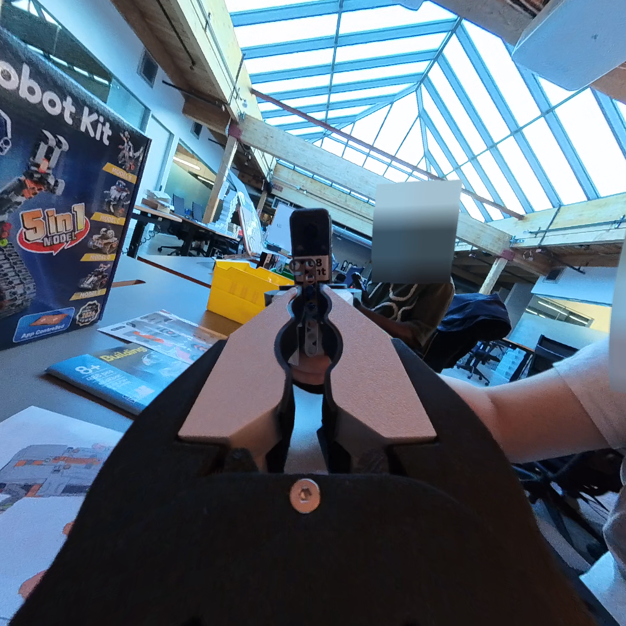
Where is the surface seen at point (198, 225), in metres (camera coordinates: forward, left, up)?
(3.941, 1.720, 1.318)

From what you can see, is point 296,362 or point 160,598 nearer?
point 160,598

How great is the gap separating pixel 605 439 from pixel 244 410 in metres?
0.435

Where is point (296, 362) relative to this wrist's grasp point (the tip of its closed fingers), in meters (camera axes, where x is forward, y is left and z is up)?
(0.062, 0.013, -0.055)

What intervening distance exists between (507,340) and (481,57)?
14.804 feet

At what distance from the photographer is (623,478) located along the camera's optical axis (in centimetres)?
30.7

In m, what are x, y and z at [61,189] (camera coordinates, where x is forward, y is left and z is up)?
(0.212, 0.203, 0.100)

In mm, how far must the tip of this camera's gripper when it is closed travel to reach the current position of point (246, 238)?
1184

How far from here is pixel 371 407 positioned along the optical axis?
71mm

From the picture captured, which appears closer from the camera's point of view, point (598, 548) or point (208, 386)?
point (208, 386)

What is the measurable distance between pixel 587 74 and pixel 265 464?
2.794m

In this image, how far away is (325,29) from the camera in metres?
4.524

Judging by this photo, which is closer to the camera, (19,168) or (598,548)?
(19,168)

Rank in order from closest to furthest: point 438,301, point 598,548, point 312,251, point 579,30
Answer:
1. point 312,251
2. point 438,301
3. point 598,548
4. point 579,30

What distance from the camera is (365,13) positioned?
163.28 inches

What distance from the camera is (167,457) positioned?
0.198ft

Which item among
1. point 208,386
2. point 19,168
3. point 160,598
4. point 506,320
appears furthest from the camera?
point 506,320

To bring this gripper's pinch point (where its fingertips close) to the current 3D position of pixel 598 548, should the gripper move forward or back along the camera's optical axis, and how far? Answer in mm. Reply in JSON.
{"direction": "forward", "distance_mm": 1227}

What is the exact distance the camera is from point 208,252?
459.8 cm

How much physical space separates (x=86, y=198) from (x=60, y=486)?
22.8cm

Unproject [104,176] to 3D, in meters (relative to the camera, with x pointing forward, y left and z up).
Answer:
(0.246, 0.195, 0.127)

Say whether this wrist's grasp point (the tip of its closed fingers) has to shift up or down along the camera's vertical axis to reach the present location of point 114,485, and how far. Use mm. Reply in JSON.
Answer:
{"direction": "down", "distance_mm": 51}

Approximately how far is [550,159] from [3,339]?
720.5cm

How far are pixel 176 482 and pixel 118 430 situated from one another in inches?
7.44

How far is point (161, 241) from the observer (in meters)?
4.672

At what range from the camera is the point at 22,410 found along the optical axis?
17.9cm

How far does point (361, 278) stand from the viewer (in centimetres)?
305.0
